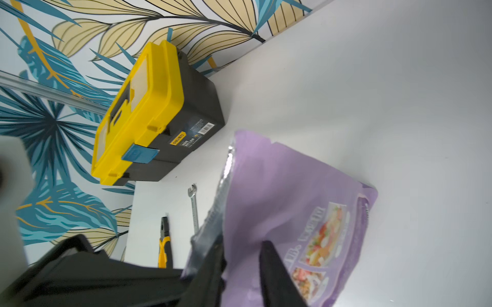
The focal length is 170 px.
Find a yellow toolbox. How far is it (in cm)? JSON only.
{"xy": [163, 115], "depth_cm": 31.7}
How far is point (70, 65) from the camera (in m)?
0.499
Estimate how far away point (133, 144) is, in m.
0.363
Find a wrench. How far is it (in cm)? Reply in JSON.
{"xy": [192, 190], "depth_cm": 45.5}
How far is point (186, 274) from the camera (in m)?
0.091
